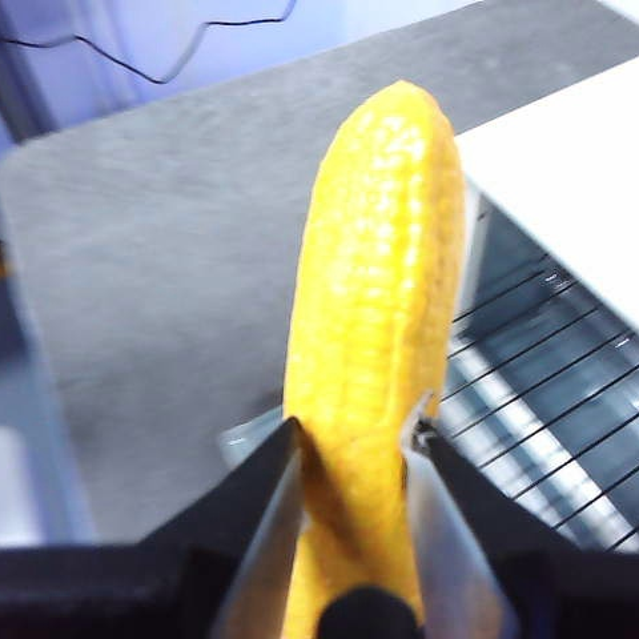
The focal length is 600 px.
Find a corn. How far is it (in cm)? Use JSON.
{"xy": [378, 272], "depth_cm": 11.8}
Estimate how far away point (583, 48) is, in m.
0.758
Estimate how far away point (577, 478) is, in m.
0.394
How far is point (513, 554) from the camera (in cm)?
7.8
